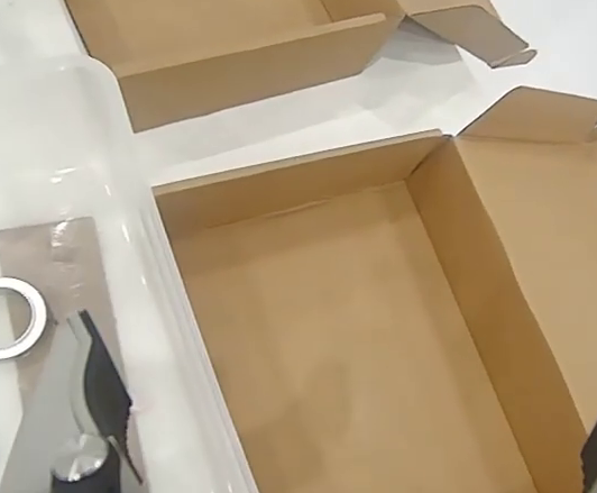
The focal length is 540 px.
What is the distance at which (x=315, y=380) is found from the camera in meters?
0.367

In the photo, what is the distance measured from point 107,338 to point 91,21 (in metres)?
0.243

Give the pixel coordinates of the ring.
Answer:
(0, 313)

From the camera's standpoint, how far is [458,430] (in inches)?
14.91

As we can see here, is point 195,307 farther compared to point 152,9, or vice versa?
point 152,9

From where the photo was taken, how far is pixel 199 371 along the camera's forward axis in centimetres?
26.9

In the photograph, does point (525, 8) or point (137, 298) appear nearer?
point (137, 298)

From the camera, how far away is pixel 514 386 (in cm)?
37.6

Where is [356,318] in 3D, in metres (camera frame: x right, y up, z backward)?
(0.047, -0.051, -0.389)

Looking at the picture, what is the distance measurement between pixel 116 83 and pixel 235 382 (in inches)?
7.62

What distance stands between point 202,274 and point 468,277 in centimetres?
19.4

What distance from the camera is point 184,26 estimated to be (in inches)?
17.57

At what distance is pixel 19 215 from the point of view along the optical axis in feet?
1.206

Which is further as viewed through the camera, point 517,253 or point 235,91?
point 235,91

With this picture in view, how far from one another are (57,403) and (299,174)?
0.897 ft

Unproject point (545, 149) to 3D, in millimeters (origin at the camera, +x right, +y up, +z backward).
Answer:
(218, 84, -450)

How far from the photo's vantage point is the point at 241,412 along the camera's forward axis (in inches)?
13.70

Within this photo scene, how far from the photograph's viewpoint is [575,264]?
1.313ft
